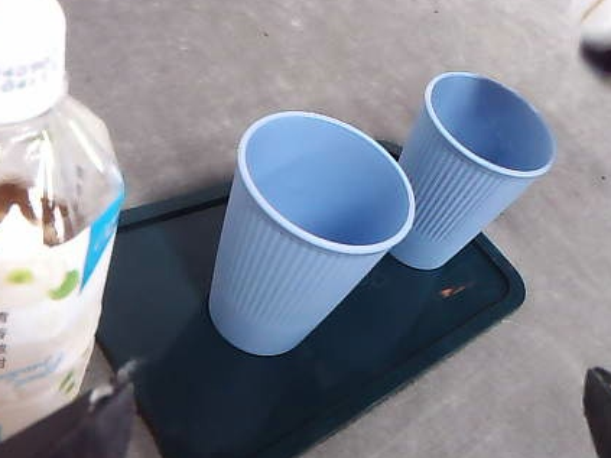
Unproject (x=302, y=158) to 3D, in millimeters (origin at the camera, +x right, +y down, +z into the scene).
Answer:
(-1, -35, 329)

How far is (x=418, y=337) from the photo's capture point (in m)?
0.387

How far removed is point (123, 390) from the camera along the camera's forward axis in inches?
4.86

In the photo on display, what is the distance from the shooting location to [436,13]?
663mm

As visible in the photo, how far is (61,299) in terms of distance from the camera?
0.571 feet

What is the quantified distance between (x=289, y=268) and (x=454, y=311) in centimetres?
16.5

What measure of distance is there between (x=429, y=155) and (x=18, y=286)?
0.242 meters

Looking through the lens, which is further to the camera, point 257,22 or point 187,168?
point 257,22

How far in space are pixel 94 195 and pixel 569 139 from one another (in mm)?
528

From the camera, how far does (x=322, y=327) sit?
0.370 m

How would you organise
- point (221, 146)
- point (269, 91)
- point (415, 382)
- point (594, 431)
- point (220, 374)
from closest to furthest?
point (594, 431)
point (220, 374)
point (415, 382)
point (221, 146)
point (269, 91)

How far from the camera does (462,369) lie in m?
0.384

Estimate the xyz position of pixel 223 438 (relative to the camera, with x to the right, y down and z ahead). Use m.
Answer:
(-0.038, 0.098, 0.311)

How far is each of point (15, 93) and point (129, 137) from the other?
0.284 meters

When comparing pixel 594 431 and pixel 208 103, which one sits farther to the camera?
pixel 208 103

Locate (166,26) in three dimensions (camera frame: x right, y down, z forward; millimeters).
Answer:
(-102, -150, 499)

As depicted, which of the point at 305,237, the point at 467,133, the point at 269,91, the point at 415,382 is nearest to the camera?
the point at 305,237

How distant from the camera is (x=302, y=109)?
1.615 feet

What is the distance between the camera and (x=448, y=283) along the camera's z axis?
1.384ft

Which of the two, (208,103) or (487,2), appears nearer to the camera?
(208,103)

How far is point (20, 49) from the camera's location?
0.439 ft

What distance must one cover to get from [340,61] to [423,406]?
30.7 cm

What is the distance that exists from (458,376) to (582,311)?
13.2 centimetres
